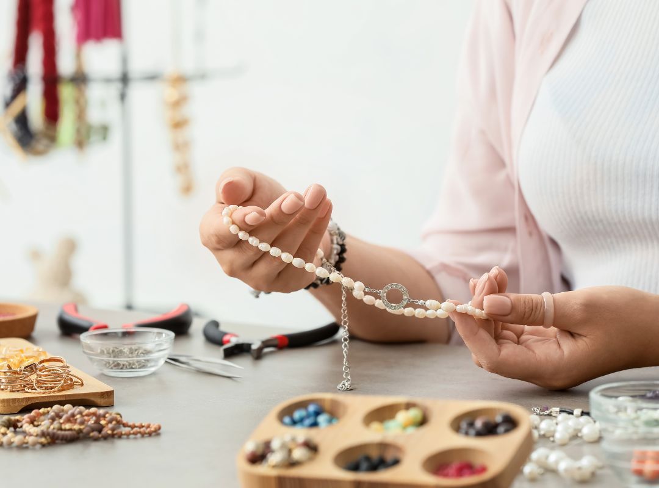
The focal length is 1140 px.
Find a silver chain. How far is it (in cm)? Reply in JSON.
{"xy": [345, 344], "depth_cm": 101.8}
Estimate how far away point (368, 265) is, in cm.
115.3
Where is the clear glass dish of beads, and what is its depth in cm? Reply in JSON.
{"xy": [127, 349], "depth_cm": 102.8}
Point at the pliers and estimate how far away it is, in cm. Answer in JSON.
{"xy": [273, 341], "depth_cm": 113.0}
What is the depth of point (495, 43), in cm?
129.6
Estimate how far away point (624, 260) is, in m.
1.19
